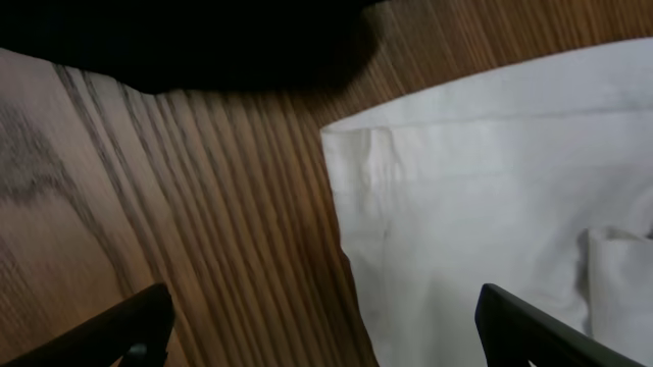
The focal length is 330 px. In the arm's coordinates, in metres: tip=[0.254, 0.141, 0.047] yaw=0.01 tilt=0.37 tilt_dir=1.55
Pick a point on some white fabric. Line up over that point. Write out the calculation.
White fabric: pixel (497, 162)
Where the gripper would land: (323, 245)
Offset right in the picture ≈ 0.079 m
Offset up in the picture ≈ 0.039 m
Picture right, in the arm's axes = (cos(yaw), sin(yaw)) = (cos(0.01), sin(0.01)) = (1.000, 0.010)
Picture up, in the arm's axes = (-sin(yaw), cos(yaw)) = (-0.010, 1.000)
Move = offset right × picture right + offset up × picture up = 0.079 × (1.000, 0.010) + 0.039 × (-0.010, 1.000) = (0.079, 0.040) m
Goal = tip + move = (0.254, 0.141) + (0.079, 0.040) = (0.333, 0.181) m
Length of the move = √(0.079² + 0.040²) = 0.089 m
Lined up before moving (within 0.02 m)? 0.089 ≥ 0.02, so no
